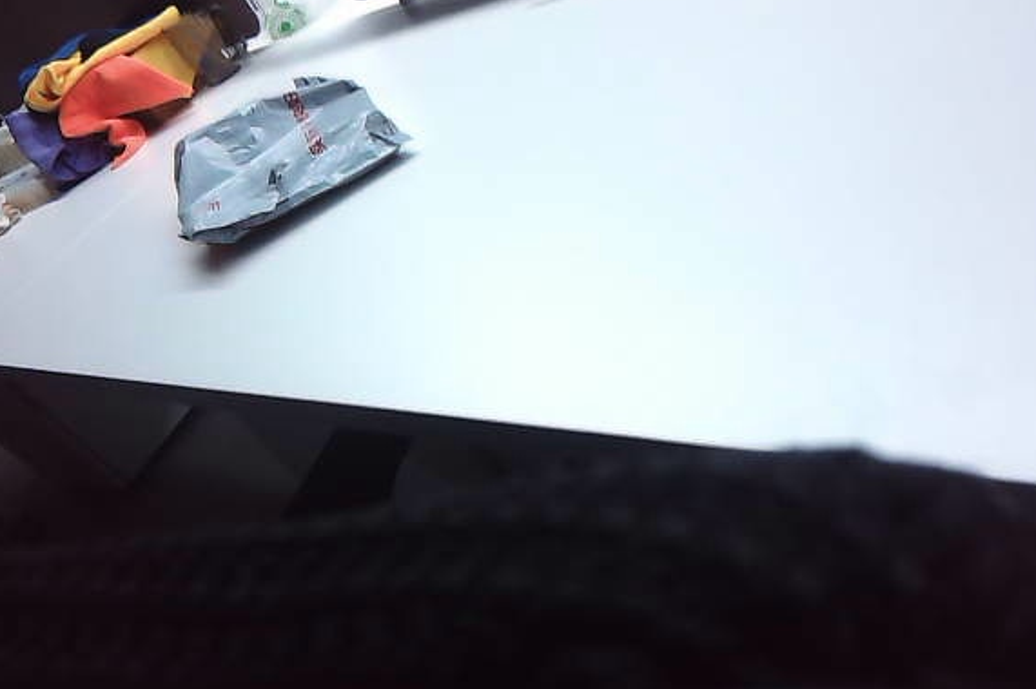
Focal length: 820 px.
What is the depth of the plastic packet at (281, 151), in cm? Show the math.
Physical size ≈ 21.9 cm
Endpoints: (177, 206), (372, 105)
Size in pixels = √((372 - 177)² + (206 - 105)²) = 220 px
Distance from the camera = focal length · physical size / size in pixels = 820 · 21.9 / 220 = 81.6 cm
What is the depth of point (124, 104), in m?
1.368
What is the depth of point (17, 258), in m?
1.170
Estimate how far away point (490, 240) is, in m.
0.592
